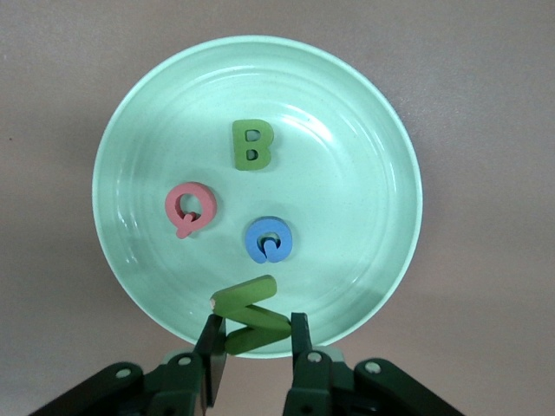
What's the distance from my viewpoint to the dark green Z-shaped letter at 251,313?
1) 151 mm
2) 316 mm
1
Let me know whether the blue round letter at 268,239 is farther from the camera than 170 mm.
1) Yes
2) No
1
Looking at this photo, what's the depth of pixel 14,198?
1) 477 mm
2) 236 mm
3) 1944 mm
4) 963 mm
2
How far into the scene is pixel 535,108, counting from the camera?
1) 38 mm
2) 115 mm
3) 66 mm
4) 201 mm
4
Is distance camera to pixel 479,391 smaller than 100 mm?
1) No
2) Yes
1
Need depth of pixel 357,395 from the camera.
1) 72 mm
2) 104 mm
2
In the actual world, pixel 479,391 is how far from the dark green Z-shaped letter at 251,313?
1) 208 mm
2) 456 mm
1
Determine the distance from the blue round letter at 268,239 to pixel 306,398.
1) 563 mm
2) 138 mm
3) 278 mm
2
